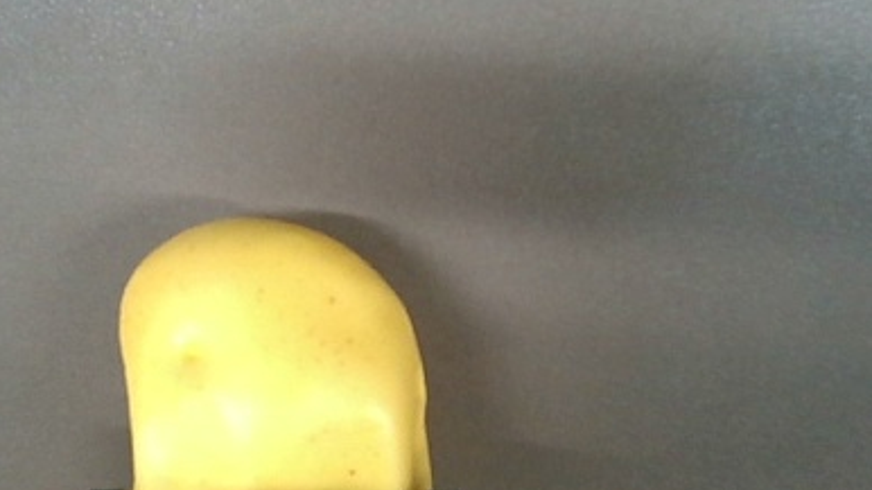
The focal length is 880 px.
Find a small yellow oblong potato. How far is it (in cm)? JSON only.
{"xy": [269, 348], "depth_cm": 14.4}
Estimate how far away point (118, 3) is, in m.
0.16
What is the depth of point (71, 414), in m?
0.18
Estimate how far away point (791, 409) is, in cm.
16.4
